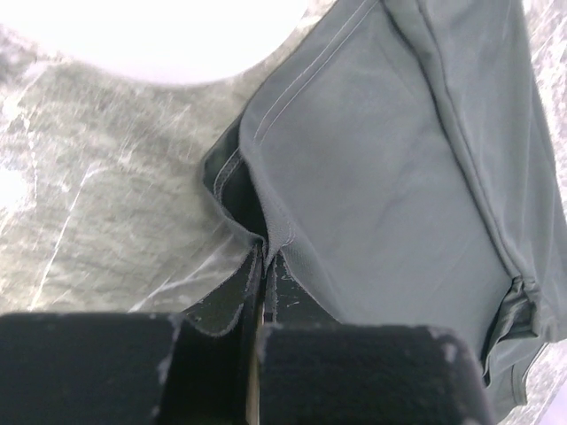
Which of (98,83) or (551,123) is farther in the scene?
(551,123)

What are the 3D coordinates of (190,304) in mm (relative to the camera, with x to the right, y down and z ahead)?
(-56, 54, 211)

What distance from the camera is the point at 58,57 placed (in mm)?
146

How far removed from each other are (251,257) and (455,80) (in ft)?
0.705

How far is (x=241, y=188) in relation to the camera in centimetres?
20.0

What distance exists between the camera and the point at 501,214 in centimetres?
34.1

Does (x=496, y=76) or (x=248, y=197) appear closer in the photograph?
(x=248, y=197)

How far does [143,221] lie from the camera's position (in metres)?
0.184

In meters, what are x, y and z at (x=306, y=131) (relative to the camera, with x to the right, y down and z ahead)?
(0.015, -0.051, 0.213)

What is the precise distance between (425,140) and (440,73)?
0.158 ft

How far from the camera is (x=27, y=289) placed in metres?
0.167

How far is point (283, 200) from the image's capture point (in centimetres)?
21.9

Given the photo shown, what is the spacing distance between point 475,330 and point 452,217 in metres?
0.169

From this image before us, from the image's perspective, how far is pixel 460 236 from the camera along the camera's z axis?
1.063ft

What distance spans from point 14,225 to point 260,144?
126 millimetres

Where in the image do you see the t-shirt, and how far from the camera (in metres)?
(390,178), 0.258 metres

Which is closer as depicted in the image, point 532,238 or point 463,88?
point 463,88

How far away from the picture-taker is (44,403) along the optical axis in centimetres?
2.9
